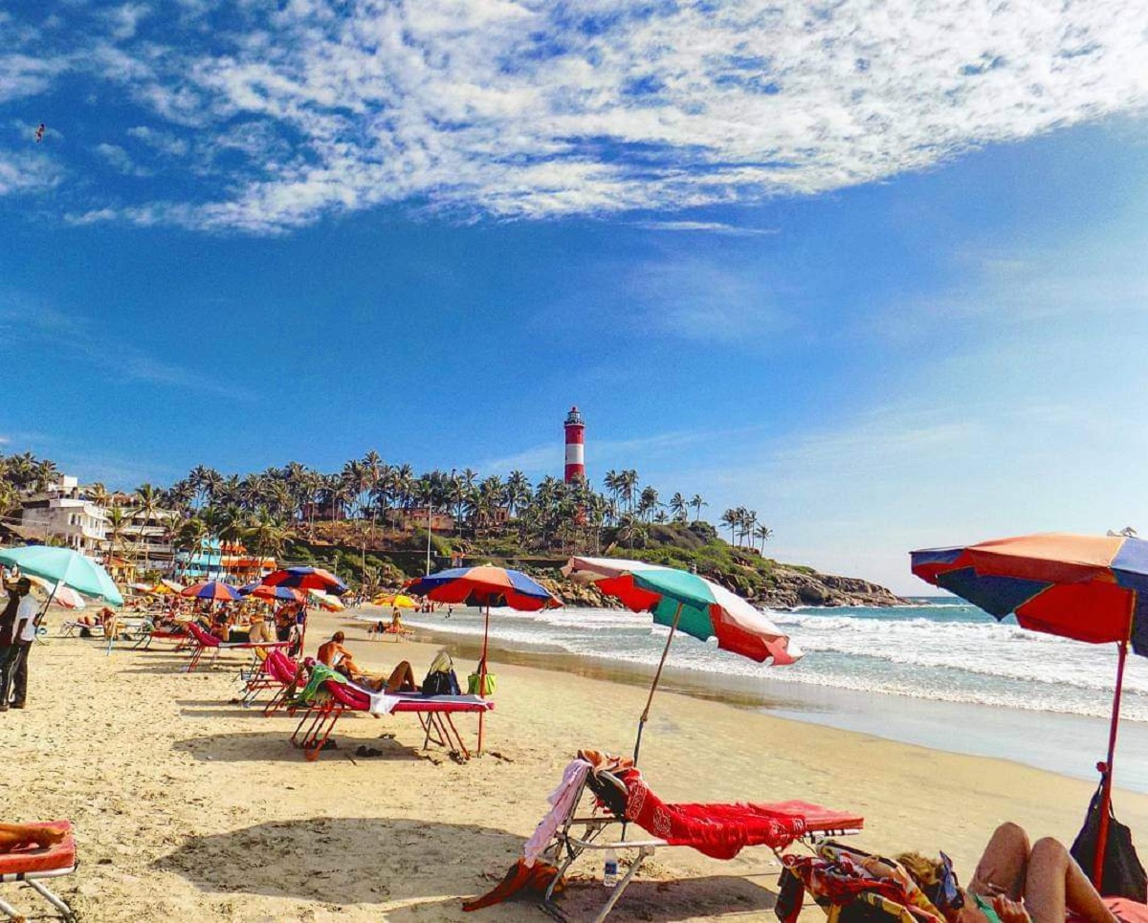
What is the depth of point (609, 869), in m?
5.031
